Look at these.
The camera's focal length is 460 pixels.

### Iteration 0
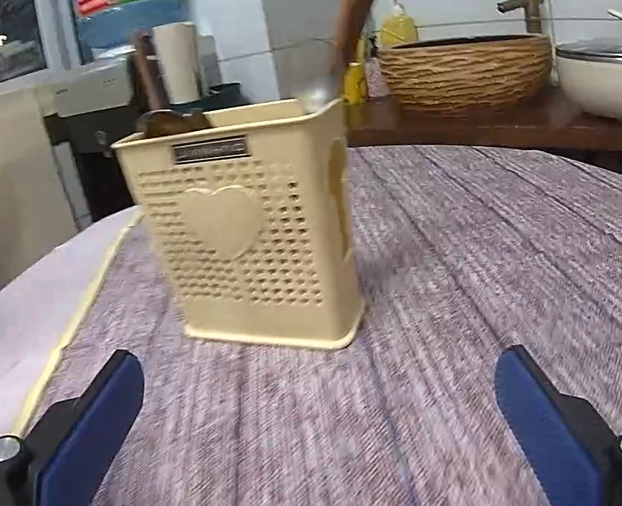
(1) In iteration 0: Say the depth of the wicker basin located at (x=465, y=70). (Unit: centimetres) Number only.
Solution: 74.2
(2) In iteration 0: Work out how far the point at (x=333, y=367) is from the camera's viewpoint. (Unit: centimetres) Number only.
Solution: 28.3

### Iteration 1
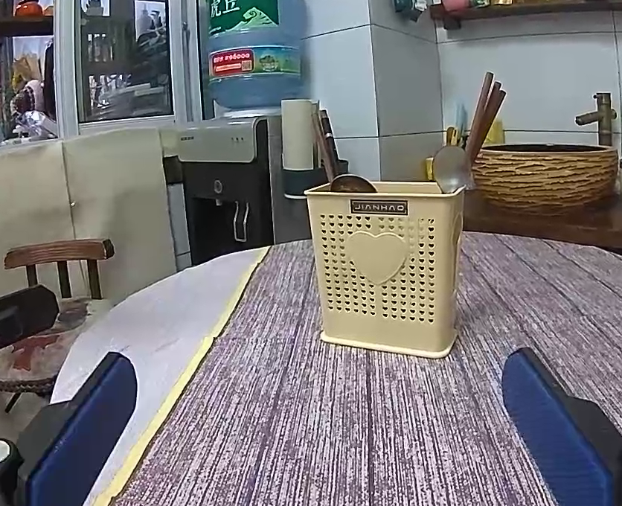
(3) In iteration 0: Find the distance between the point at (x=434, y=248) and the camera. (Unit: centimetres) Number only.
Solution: 39.2
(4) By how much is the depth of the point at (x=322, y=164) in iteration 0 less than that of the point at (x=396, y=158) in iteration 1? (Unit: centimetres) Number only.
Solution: 96.4
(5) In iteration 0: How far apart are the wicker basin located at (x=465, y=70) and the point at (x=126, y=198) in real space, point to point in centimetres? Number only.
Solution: 80.7
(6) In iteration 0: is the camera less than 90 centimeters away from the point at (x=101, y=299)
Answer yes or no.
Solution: yes
